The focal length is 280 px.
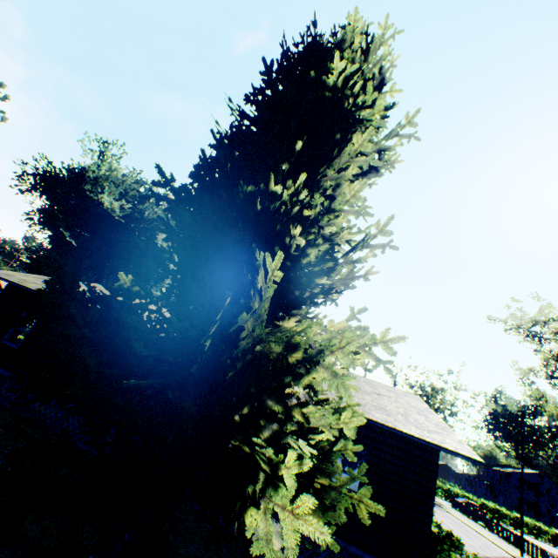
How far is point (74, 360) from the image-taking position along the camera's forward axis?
4.91 m

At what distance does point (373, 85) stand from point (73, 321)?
12.8 meters

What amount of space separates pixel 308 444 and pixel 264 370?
210 cm

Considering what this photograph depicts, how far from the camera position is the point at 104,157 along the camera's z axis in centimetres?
2783

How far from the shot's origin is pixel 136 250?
2984 cm

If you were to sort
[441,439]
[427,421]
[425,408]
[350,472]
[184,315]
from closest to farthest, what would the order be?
[350,472]
[184,315]
[441,439]
[427,421]
[425,408]

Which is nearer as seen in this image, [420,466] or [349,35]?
[420,466]

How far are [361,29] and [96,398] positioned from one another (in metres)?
14.3

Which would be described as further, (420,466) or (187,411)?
(420,466)

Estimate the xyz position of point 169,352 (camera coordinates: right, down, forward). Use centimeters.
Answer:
(-274, 185, 700)

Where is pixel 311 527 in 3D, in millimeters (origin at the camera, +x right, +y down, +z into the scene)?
(437, 3317, 3730)

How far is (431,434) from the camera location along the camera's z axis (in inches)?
341

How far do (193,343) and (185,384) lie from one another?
1.45m

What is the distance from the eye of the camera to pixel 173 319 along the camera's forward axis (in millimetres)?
5574

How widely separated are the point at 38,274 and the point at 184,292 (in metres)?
36.2

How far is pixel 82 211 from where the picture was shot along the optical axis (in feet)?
82.8

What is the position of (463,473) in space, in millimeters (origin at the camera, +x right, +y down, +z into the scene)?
(44985, 47537, 68062)

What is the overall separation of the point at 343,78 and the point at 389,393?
12404 millimetres

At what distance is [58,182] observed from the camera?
2500 centimetres

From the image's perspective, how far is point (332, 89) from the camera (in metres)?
8.44

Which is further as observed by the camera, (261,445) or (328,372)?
(328,372)

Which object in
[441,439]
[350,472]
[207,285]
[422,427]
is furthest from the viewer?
[422,427]

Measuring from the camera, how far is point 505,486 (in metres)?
58.4
